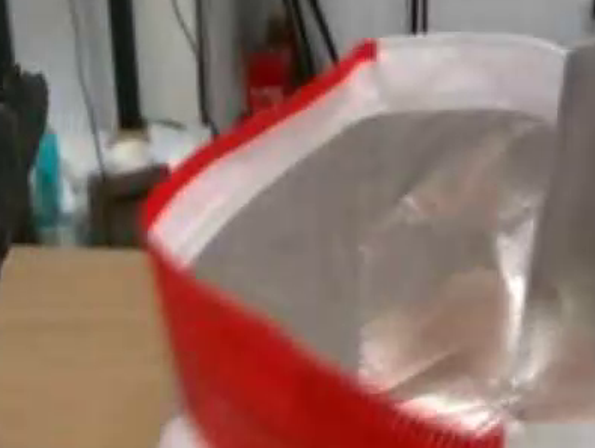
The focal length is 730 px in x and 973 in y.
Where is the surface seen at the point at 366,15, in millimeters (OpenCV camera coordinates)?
(292, -658, 3011)

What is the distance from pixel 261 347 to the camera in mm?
196

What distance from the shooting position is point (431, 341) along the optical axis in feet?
1.278

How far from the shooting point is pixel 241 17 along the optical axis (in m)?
2.644

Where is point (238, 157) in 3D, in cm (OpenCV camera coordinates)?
(-2.3, -2.0, 29.0)

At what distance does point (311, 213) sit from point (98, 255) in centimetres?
52.7

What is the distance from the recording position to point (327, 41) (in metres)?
2.967

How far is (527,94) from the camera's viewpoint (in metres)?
0.346

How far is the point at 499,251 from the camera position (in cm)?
39.2

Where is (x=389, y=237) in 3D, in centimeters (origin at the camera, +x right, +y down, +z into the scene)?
(4.6, 0.4, 36.9)

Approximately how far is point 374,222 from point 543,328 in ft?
0.350

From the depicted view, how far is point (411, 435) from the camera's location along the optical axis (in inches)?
6.46

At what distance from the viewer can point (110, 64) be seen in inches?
58.97

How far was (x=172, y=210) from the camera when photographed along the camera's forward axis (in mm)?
264

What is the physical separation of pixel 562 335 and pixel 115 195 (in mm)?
874

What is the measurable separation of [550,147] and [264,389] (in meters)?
0.219
